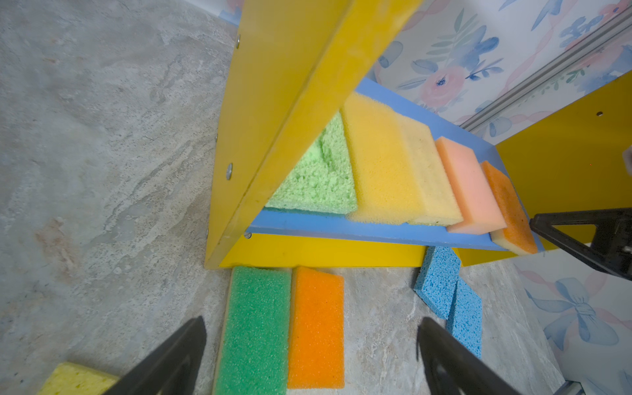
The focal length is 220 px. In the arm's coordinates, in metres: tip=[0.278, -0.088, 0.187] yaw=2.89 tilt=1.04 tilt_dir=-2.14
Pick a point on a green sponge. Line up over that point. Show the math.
Green sponge: pixel (251, 366)
Where the gripper would land: (233, 331)
Offset right in the picture: about 0.022 m
Offset up in the picture: about -0.028 m
Picture right, in the arm's axes = (cos(yaw), sin(yaw)) = (cos(2.89), sin(2.89)) = (-0.969, 0.249)
Picture up, in the arm's axes = (-sin(yaw), cos(yaw)) = (-0.249, -0.969)
Move = offset right * picture right + offset up * picture up = 0.022 * (-0.969, 0.249) + (-0.028) * (-0.249, -0.969) = (-0.014, 0.033) m
Goal = tip + move = (0.278, -0.088) + (-0.014, 0.033) = (0.264, -0.055) m
Distance to move = sqrt((-0.014)^2 + 0.033^2) = 0.036 m
Lined up before the move (within 0.02 m)? 0.036 >= 0.02, so no
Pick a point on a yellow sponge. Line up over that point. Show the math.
Yellow sponge: pixel (73, 379)
Where the gripper would land: (233, 331)
Offset right in the picture: about -0.109 m
Offset up in the picture: about -0.028 m
Picture right, in the arm's axes = (cos(yaw), sin(yaw)) = (cos(2.89), sin(2.89)) = (-0.969, 0.249)
Picture up, in the arm's axes = (-sin(yaw), cos(yaw)) = (-0.249, -0.969)
Move = offset right * picture right + offset up * picture up = -0.109 * (-0.969, 0.249) + (-0.028) * (-0.249, -0.969) = (0.113, 0.000) m
Goal = tip + move = (0.278, -0.088) + (0.113, 0.000) = (0.391, -0.088) m
Distance to move = sqrt(0.113^2 + 0.000^2) = 0.113 m
Lined up before the move (within 0.02 m)? 0.113 >= 0.02, so no
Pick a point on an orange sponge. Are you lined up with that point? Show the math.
Orange sponge: pixel (317, 313)
Where the gripper would land: (233, 331)
Offset right in the picture: about 0.096 m
Offset up in the picture: about 0.016 m
Picture right, in the arm's axes = (cos(yaw), sin(yaw)) = (cos(2.89), sin(2.89)) = (-0.969, 0.249)
Picture up, in the arm's axes = (-sin(yaw), cos(yaw)) = (-0.249, -0.969)
Move = offset right * picture right + offset up * picture up = 0.096 * (-0.969, 0.249) + 0.016 * (-0.249, -0.969) = (-0.097, 0.008) m
Goal = tip + move = (0.278, -0.088) + (-0.097, 0.008) = (0.181, -0.080) m
Distance to move = sqrt((-0.097)^2 + 0.008^2) = 0.097 m
Lined up (within 0.02 m)? 0.097 >= 0.02, so no
